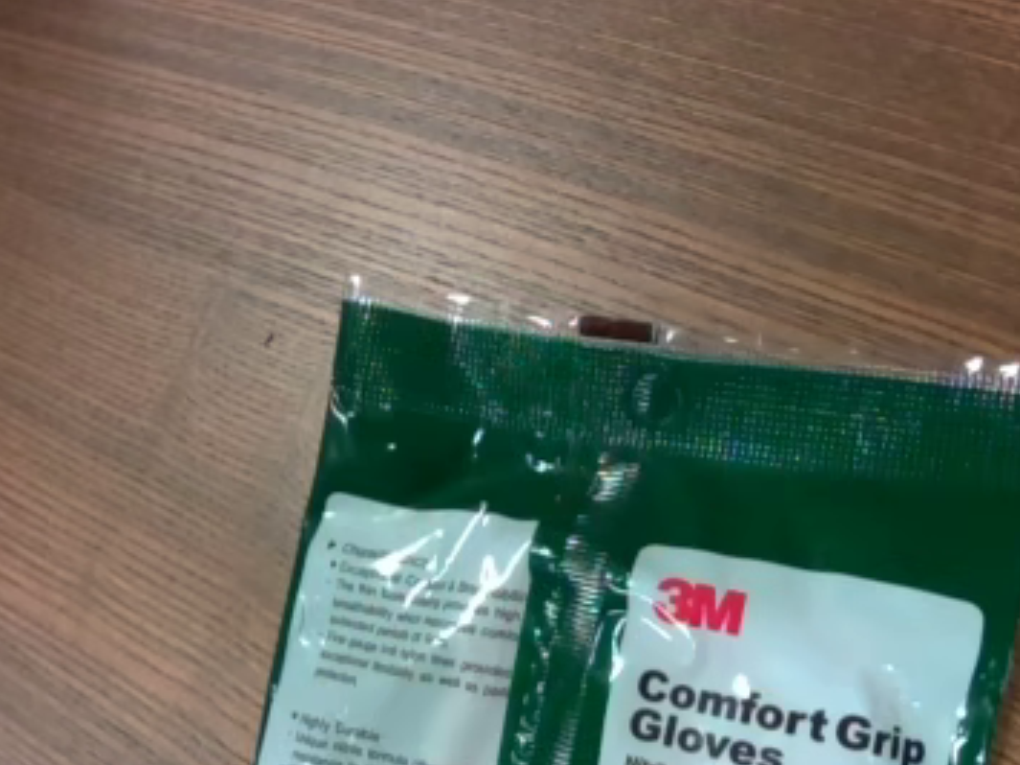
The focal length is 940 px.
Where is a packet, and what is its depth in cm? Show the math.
Location: (662, 570)
Edge pixels: (278, 663), (993, 735)
Apparent size = √((993 − 278)² + (735 − 663)²) = 719 px
Real size ≈ 13.5 cm
Distance = focal length × real size ÷ apparent size = 940 × 13.5 ÷ 719 = 17.6 cm
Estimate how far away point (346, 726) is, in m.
0.18
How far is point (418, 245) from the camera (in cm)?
20.7
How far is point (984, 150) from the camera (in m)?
0.17
